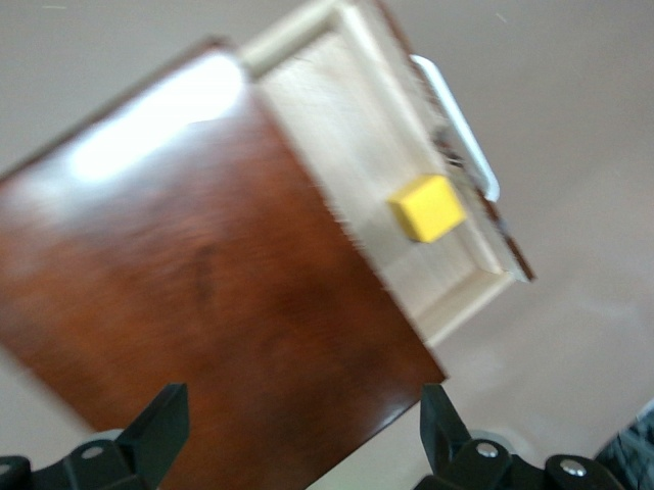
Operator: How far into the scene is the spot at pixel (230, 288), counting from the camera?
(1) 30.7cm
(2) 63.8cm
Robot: 1
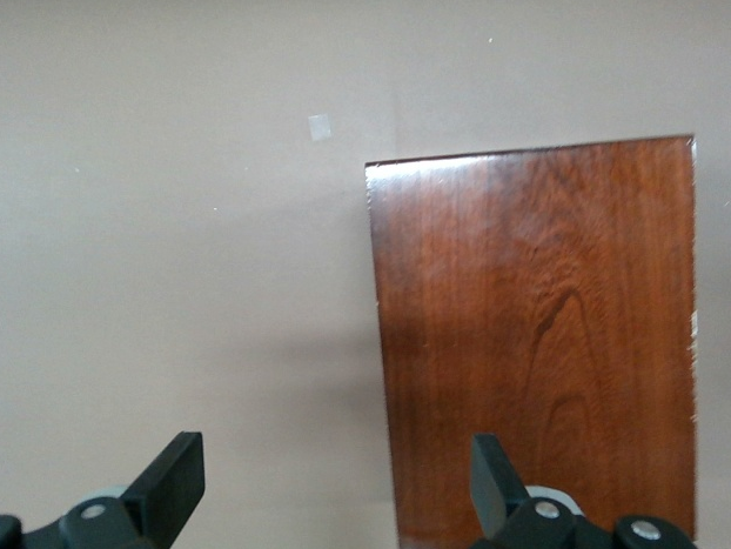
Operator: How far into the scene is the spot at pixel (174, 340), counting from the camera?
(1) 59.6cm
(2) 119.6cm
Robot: 1
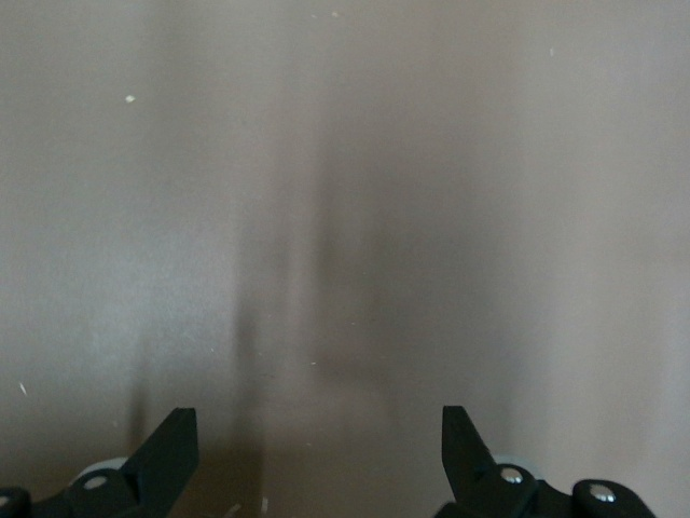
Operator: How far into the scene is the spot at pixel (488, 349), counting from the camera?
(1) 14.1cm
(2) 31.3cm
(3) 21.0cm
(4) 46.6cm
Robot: 2
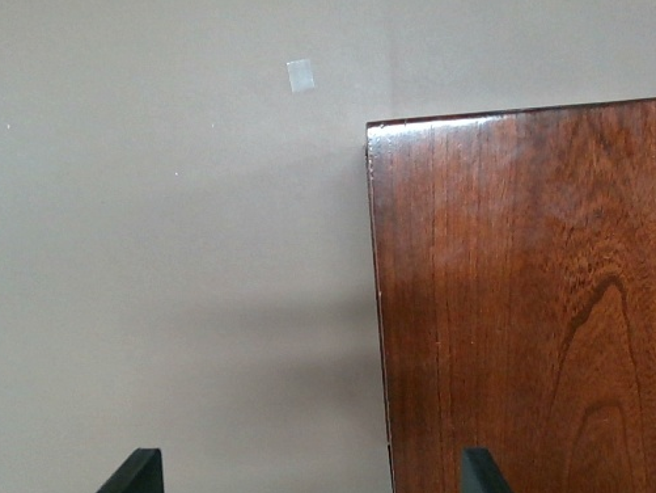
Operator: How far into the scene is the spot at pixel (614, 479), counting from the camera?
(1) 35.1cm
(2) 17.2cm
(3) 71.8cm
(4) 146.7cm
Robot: 1
